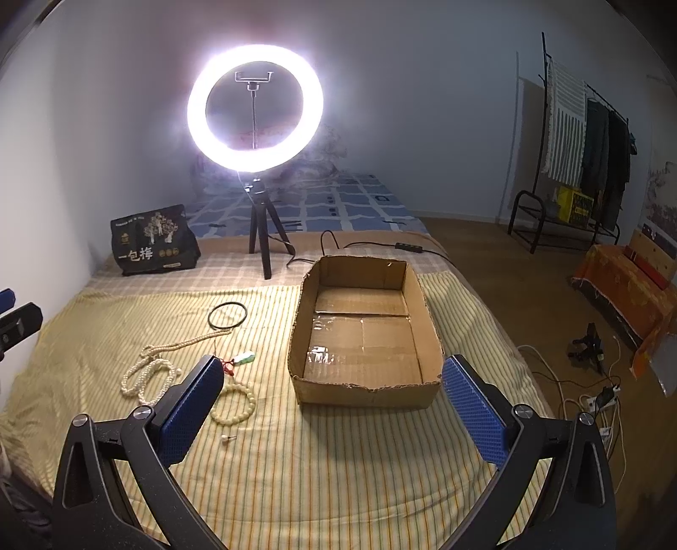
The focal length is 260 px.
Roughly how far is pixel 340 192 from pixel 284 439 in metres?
1.081

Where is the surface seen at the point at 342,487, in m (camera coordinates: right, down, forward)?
(0.010, 0.207, 0.201)

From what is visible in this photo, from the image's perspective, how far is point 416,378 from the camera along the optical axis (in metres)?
0.309

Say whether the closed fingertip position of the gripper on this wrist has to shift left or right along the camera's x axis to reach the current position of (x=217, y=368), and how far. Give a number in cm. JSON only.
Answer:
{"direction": "left", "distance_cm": 5.0}

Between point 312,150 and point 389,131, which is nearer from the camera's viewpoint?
point 312,150

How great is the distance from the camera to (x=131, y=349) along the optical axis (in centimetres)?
33.3

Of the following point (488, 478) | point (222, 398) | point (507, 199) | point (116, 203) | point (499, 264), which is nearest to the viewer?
point (488, 478)

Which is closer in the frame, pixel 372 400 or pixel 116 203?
pixel 372 400

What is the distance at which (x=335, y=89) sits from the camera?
1.357m

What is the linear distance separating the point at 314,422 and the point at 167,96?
1288 millimetres

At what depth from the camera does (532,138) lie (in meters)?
1.421

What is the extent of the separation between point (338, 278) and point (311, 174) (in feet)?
2.921

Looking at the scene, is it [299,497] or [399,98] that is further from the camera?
[399,98]

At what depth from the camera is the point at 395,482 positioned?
20.3 cm

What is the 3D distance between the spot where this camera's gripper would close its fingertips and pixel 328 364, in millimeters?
217

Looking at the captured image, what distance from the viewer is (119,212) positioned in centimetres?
62.3

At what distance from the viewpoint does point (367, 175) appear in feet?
5.148

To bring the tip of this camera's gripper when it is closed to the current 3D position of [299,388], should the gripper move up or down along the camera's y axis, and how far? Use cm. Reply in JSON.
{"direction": "down", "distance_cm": 7.4}

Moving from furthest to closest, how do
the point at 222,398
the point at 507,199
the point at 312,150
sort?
1. the point at 507,199
2. the point at 312,150
3. the point at 222,398

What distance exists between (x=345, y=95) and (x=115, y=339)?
5.702 ft

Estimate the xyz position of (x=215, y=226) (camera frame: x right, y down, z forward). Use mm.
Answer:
(-389, -180, 792)

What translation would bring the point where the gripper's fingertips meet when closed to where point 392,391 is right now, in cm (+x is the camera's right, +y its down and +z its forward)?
(6.0, 7.6, 11.5)

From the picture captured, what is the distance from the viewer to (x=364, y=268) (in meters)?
0.464

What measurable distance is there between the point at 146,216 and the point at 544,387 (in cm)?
126.2

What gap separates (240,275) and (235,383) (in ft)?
0.907

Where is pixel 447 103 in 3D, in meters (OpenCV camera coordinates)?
(0.799, -1.239, 1.377)

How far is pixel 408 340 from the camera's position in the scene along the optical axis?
0.369 m
